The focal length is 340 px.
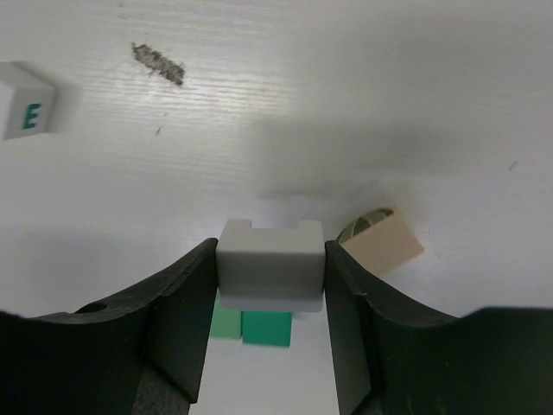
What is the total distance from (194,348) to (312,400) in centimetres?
19.1

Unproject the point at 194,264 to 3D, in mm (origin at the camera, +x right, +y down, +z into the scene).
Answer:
(-29, 19, 110)

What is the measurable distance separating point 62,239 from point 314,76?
192 millimetres

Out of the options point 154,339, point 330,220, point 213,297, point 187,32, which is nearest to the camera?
point 154,339

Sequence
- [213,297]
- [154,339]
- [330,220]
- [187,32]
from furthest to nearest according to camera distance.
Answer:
[330,220], [187,32], [213,297], [154,339]

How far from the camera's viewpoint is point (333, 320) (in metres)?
0.111

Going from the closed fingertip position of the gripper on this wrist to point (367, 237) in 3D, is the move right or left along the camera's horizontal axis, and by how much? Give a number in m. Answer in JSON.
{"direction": "right", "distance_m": 0.052}

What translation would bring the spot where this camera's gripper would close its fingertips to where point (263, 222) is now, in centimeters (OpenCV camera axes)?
(-0.7, -0.8, 6.2)

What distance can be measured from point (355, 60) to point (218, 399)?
25.9 cm

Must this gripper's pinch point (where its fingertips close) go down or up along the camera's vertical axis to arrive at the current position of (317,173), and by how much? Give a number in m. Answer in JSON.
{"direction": "up", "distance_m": 0.038}

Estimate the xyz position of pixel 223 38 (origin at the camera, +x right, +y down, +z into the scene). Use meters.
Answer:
(-0.032, -0.088, 0.177)

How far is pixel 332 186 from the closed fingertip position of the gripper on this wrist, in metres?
0.069

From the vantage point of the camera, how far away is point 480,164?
0.191 metres

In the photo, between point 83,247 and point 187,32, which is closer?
point 187,32

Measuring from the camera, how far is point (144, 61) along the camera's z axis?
0.183 metres

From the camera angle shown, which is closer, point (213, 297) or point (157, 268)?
point (213, 297)

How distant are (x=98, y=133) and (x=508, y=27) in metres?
0.228

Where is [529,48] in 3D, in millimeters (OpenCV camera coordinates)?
(125, -80, 171)

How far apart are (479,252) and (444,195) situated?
0.150 feet

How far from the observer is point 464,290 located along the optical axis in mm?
218

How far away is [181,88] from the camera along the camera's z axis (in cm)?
18.7

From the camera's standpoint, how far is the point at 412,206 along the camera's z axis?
202mm

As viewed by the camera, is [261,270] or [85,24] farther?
[85,24]

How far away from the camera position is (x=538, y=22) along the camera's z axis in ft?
0.547

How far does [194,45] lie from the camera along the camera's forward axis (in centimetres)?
17.9

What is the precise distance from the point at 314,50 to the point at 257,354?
0.205 metres

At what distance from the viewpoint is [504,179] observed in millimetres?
193
